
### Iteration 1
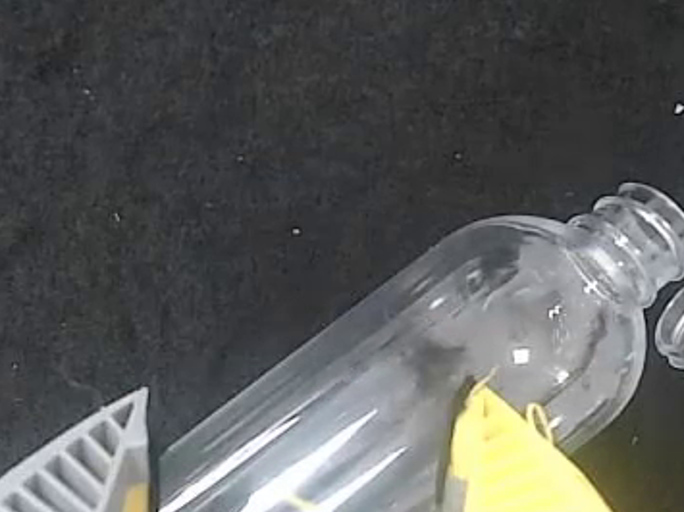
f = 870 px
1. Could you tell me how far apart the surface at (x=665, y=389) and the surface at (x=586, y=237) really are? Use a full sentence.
The surface at (x=665, y=389) and the surface at (x=586, y=237) are 1.9 inches apart.

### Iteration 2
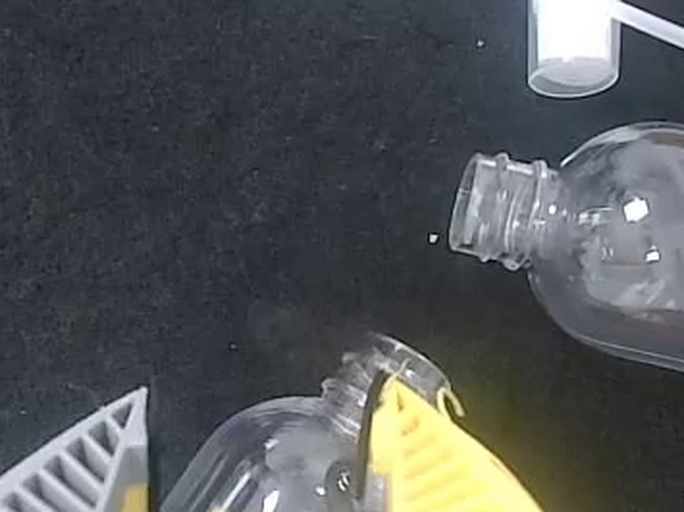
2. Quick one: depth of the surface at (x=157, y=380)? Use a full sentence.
The distance between the lens and the surface at (x=157, y=380) is 6.7 inches.
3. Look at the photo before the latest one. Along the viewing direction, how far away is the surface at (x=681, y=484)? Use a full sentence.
The distance from the camera to the surface at (x=681, y=484) comes out to 7.2 inches.
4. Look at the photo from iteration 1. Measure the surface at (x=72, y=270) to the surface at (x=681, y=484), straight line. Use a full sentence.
Between the surface at (x=72, y=270) and the surface at (x=681, y=484), the distance is 5.0 inches.

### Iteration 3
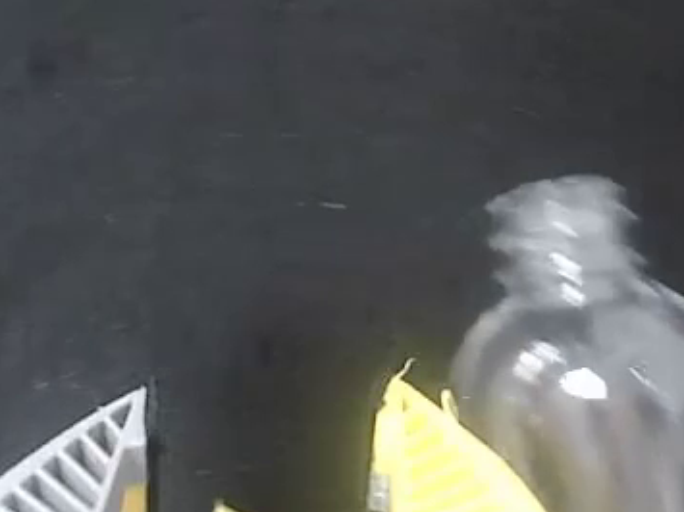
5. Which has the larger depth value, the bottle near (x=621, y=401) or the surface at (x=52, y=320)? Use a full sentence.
Of the pair the bottle near (x=621, y=401) and the surface at (x=52, y=320), the one farther out is the surface at (x=52, y=320).
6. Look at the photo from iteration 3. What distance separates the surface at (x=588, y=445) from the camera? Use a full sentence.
In camera coordinates, the surface at (x=588, y=445) has a depth of 4.6 inches.
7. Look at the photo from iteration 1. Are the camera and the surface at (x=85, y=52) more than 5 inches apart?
Yes.
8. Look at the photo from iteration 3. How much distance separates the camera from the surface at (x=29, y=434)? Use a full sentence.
The estimated depth of the surface at (x=29, y=434) from the camera is 5.7 inches.
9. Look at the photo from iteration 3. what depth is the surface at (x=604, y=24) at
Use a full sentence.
The range from the camera to the surface at (x=604, y=24) is 6.6 inches.
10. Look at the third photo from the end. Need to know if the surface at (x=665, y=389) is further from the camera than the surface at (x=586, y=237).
Yes.
